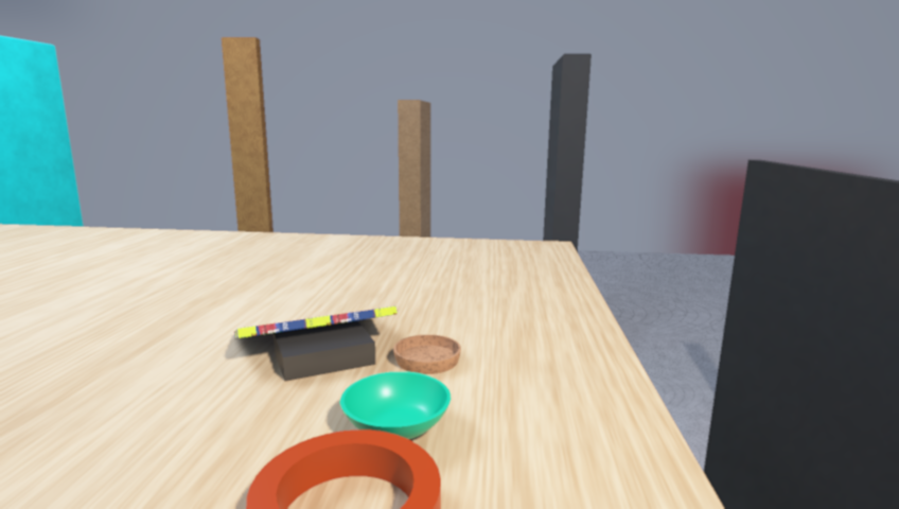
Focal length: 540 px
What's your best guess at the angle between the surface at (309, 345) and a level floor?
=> Roughly 0°.
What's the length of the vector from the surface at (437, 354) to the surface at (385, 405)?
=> Roughly 0.106 metres.
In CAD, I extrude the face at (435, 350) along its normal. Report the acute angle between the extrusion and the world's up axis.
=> Roughly 2°.
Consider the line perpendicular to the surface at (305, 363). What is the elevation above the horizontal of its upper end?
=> Roughly 0°.
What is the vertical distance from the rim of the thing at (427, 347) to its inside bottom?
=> Roughly 0.010 metres.
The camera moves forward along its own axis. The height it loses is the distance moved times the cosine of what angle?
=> Roughly 76°.
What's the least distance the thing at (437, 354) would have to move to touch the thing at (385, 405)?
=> Roughly 0.044 metres.
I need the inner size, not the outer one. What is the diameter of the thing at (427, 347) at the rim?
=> Roughly 0.060 metres.
